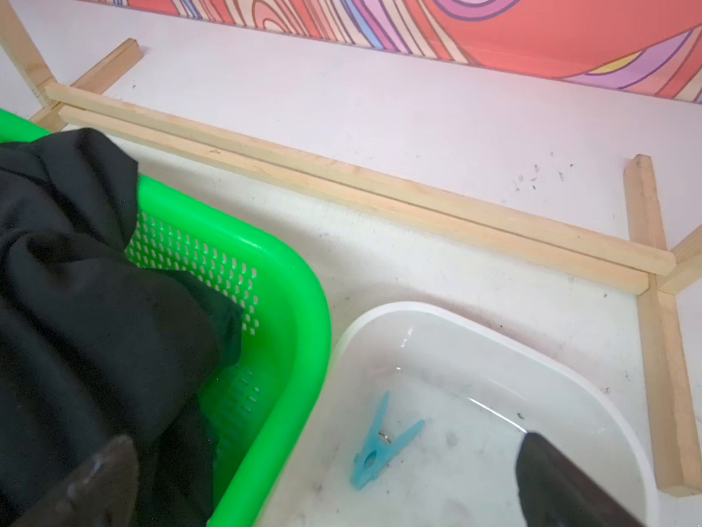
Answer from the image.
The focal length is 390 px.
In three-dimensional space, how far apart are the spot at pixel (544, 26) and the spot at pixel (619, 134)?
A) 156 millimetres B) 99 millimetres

A) 156 millimetres

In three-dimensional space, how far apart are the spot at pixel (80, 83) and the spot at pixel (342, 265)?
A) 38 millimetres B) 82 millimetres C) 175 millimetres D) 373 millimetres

D) 373 millimetres

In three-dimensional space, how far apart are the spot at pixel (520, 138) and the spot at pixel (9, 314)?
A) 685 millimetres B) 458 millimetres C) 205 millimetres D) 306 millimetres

B) 458 millimetres

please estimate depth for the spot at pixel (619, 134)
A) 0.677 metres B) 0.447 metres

B) 0.447 metres

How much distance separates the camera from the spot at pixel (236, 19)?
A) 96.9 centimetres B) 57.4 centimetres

B) 57.4 centimetres

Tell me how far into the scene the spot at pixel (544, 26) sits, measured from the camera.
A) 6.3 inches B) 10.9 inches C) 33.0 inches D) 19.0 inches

D) 19.0 inches

